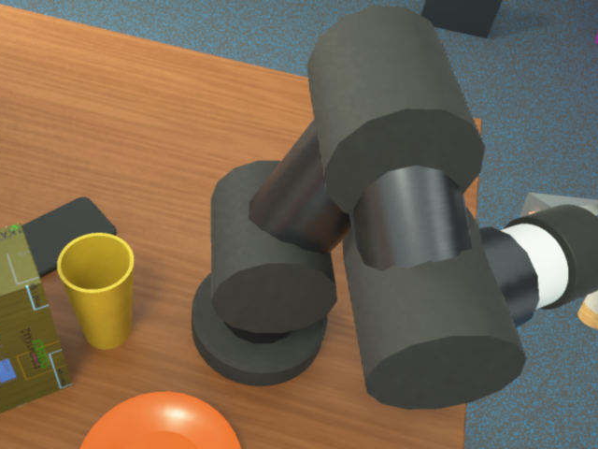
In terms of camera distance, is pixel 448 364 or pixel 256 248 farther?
pixel 256 248

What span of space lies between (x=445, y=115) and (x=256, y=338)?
0.993ft

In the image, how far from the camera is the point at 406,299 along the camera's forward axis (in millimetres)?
404

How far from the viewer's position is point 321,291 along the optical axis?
0.516 m

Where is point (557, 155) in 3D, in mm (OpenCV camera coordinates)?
(911, -243, 2287)

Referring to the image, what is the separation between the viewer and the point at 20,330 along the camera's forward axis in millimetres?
488

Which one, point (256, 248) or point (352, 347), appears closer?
point (256, 248)

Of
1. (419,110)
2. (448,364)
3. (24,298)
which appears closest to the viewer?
(419,110)

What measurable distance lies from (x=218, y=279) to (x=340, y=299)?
227 millimetres

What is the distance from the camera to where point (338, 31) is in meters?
0.449

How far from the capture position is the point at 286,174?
1.566ft

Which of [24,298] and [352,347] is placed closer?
[24,298]

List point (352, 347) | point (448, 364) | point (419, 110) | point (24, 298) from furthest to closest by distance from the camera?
point (352, 347), point (24, 298), point (448, 364), point (419, 110)

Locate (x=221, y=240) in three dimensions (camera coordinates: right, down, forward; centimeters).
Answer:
(-6.4, 1.4, 52.0)

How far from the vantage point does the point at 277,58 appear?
2.454m

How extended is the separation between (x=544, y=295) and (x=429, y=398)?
117 mm

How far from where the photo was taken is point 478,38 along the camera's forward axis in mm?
2732

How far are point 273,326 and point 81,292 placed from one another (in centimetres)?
16.7

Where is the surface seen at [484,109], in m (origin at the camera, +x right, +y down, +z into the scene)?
(0.693, -0.429, 2.408)

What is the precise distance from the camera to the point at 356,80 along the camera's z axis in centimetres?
40.7

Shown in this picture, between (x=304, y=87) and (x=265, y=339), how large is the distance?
0.459 m

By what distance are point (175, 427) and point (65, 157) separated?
0.384 meters

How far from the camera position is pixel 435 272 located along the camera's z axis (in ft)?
1.346
